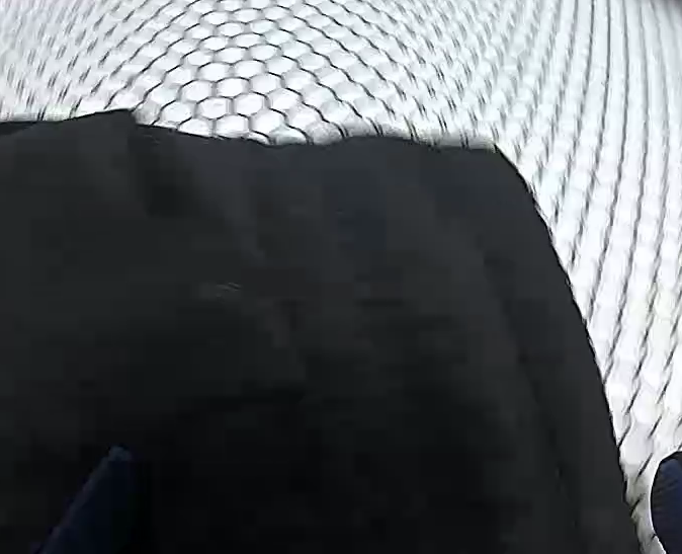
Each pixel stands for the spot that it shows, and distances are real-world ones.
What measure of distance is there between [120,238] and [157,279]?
0.52 inches

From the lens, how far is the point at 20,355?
112 millimetres

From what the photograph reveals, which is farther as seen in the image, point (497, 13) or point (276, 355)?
point (497, 13)

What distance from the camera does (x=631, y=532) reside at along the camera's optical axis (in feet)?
0.34

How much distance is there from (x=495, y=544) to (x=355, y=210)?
74 millimetres

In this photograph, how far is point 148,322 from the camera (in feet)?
0.39

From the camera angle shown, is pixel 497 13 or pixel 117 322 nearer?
pixel 117 322

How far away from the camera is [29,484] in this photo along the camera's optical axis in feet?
0.32

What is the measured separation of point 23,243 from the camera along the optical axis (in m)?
0.12

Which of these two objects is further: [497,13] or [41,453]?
[497,13]

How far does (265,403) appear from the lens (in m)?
0.11

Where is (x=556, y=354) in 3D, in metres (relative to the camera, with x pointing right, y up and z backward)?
(0.043, -0.016, -0.122)

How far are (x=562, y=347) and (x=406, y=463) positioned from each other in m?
0.04

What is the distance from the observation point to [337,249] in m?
0.13

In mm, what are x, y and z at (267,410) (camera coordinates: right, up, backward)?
(-13, -24, -113)

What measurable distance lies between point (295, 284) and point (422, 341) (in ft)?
0.09

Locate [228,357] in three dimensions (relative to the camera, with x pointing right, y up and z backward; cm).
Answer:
(-2.1, -1.5, -11.7)

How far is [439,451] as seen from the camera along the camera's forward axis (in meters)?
0.11

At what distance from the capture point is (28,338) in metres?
0.11

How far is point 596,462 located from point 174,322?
0.09m

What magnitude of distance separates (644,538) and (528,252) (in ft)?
0.22
